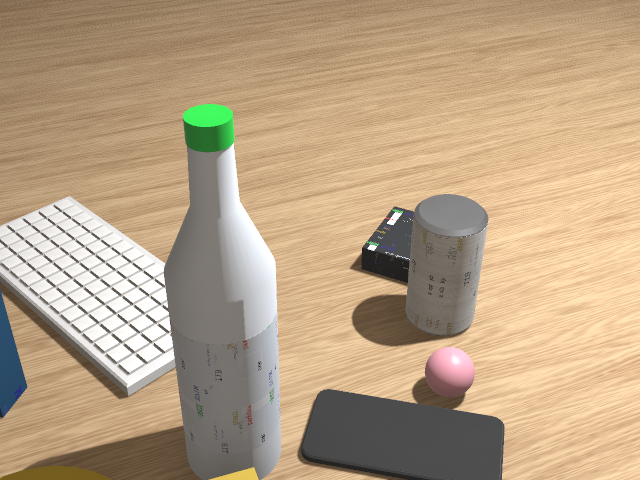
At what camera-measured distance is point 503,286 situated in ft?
2.786

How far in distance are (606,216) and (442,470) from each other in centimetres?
43.7

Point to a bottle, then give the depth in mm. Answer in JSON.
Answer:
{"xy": [223, 312], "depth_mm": 541}

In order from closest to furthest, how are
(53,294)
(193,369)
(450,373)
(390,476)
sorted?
(193,369) → (390,476) → (450,373) → (53,294)

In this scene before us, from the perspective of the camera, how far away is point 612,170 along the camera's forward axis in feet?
3.410

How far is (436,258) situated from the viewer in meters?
0.733

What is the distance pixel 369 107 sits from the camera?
117.7 cm

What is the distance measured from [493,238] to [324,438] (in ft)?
1.143

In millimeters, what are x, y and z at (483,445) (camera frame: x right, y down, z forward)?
(132, 165, 669)

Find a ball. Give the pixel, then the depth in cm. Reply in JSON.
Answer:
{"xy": [449, 372], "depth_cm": 69.7}

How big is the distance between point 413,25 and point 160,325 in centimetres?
85.6

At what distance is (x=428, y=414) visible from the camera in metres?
0.696

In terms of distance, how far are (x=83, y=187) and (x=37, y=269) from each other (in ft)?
0.595

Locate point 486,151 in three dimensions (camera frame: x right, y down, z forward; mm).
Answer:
(216, -115, 1076)

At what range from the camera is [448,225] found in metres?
0.722

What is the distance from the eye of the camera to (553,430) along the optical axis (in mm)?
693

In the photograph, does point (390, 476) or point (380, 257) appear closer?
point (390, 476)

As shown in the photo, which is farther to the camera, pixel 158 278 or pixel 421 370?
pixel 158 278

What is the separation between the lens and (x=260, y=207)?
3.168ft
